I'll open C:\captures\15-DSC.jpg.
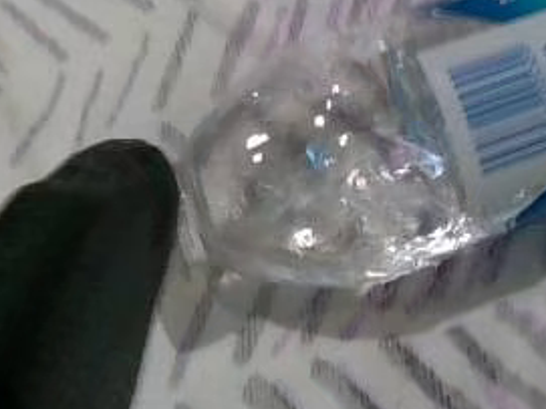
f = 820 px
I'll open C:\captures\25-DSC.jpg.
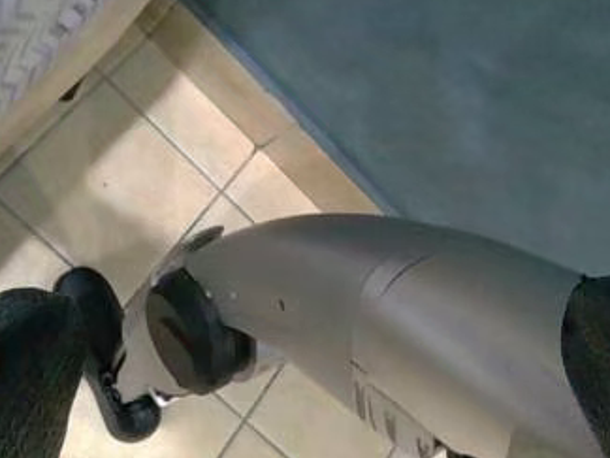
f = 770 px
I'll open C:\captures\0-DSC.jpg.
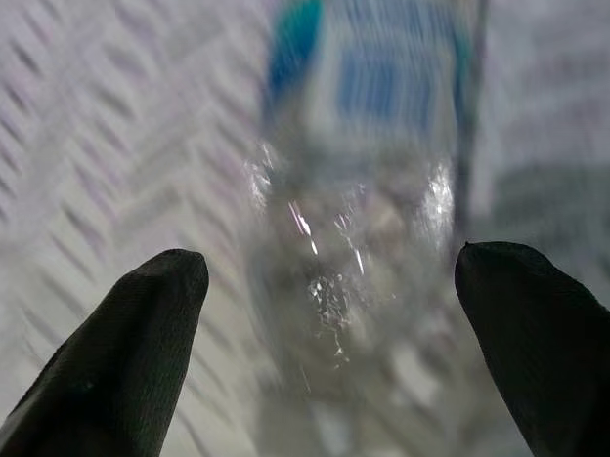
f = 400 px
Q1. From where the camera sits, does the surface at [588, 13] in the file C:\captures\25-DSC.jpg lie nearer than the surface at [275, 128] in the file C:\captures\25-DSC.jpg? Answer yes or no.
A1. yes

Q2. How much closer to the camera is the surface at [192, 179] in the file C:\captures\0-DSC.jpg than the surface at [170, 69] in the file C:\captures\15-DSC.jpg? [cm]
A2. 8.3 centimeters

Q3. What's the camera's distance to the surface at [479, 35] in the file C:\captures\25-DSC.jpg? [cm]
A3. 66.3 centimeters

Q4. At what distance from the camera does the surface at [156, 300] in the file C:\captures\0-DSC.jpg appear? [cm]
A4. 7.2 centimeters

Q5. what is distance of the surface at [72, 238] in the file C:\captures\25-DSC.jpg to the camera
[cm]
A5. 76.8 centimeters

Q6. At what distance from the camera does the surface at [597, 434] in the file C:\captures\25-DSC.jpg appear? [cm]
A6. 9.8 centimeters

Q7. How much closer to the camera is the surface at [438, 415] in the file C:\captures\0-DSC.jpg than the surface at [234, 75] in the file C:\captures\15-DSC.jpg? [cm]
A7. 11.1 centimeters

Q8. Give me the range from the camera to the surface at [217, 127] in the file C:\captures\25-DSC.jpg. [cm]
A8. 89.0 centimeters

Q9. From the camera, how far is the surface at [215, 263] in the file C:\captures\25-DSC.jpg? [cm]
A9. 43.4 centimeters

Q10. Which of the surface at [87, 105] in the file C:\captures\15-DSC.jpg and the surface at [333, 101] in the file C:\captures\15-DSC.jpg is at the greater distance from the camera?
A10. the surface at [87, 105] in the file C:\captures\15-DSC.jpg

